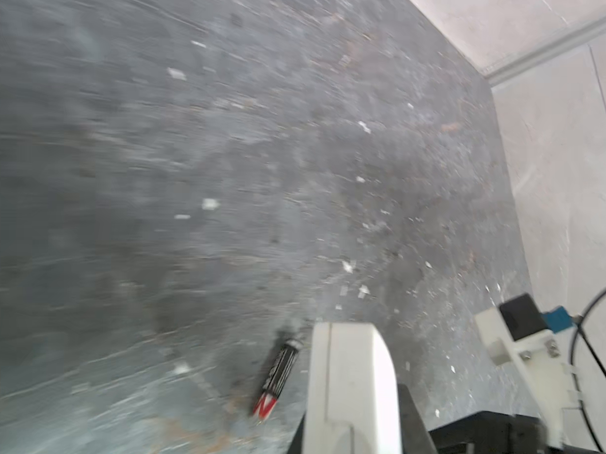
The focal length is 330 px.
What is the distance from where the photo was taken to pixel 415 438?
0.222ft

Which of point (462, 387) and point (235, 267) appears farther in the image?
point (462, 387)

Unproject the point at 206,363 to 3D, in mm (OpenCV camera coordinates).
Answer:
(-46, 64, 178)

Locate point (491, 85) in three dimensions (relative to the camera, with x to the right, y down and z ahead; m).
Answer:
(0.425, -0.299, 0.673)

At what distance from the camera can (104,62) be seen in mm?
175

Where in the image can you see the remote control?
(351, 401)

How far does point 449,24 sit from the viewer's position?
1.731ft

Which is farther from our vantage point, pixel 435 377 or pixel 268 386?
pixel 435 377

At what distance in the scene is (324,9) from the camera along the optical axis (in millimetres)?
298

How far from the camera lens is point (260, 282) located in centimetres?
20.5

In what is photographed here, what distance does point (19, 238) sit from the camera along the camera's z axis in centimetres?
14.6

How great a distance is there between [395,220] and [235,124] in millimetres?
170

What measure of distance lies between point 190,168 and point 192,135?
0.02 meters

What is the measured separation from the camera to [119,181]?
0.17m

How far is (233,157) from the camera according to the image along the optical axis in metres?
0.21

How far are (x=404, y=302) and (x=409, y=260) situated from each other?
39 millimetres

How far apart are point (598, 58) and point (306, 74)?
65.1cm
